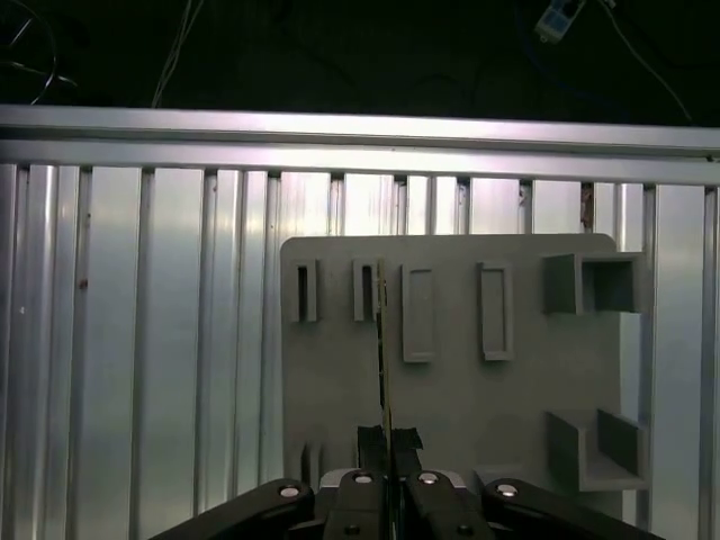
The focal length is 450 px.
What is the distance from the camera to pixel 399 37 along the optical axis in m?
1.13

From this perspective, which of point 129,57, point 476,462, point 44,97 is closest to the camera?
point 476,462

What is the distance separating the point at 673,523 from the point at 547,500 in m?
0.26

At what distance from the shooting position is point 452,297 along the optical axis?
271 millimetres

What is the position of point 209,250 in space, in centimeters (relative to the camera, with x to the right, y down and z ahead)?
(-9.5, -1.6, 28.2)

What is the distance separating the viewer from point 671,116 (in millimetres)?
1138

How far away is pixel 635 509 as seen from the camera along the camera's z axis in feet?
0.91

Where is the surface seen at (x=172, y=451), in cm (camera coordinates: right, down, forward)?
(-11.8, 11.1, 27.8)

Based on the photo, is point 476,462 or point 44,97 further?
point 44,97

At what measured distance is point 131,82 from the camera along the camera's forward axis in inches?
44.19

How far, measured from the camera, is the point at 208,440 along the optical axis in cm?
27.9

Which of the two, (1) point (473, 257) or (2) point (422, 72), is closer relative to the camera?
(1) point (473, 257)

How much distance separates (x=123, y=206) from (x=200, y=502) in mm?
194

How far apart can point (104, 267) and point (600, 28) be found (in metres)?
1.32

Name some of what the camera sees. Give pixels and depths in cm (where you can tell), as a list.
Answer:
- tray (451,405): 27.1 cm
- ram (384,349)

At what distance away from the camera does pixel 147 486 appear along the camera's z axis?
0.911 ft

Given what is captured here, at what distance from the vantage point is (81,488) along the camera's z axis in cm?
27.7

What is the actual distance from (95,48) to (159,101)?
0.715ft
